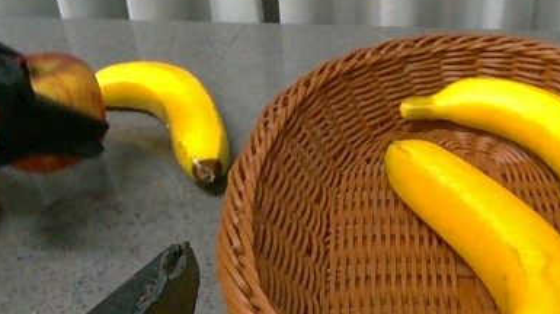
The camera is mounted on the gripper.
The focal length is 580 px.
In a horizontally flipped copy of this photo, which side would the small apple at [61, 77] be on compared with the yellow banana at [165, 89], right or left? right
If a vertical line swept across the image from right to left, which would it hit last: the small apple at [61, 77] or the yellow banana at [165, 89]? the small apple
